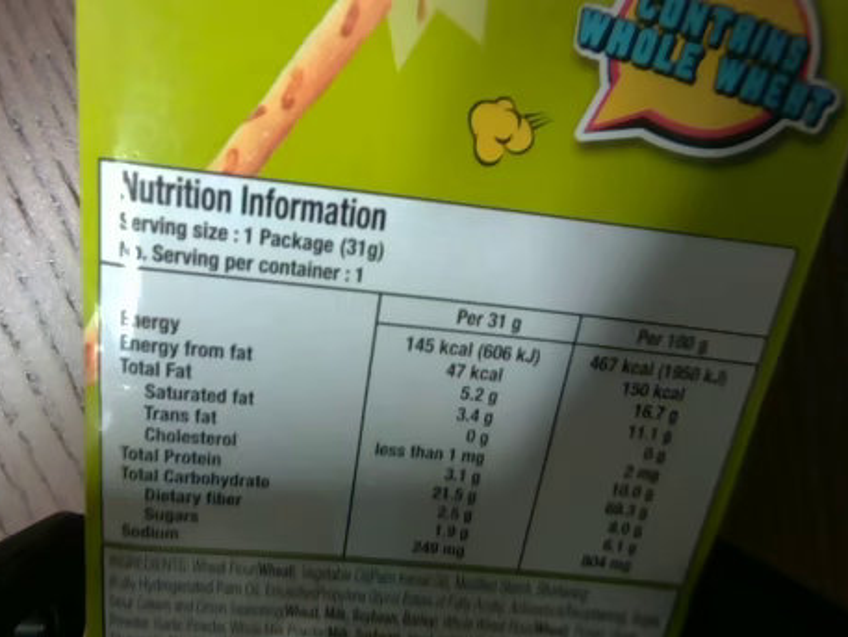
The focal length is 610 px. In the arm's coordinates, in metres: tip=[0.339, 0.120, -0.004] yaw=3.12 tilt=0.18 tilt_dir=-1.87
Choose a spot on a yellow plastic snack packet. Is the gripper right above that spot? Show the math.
Yellow plastic snack packet: pixel (455, 210)
Where the gripper would land: (360, 547)
Gap right in the picture ≈ 0.009 m
Gap up in the picture ≈ 0.053 m
Picture right, in the arm's axes = (cos(yaw), sin(yaw)) = (cos(3.12), sin(3.12)) = (-1.000, 0.022)
Picture up, in the arm's axes = (-sin(yaw), cos(yaw)) = (-0.022, -1.000)
Move = gap right × picture right + gap up × picture up = 0.009 × (-1.000, 0.022) + 0.053 × (-0.022, -1.000) = (-0.010, -0.053) m
Target = tip + move = (0.339, 0.120) + (-0.010, -0.053) = (0.329, 0.067) m
Distance to move = √((-0.010)² + (-0.053)²) = 0.054 m
Lined up (within 0.02 m)? 0.054 ≥ 0.02, so no
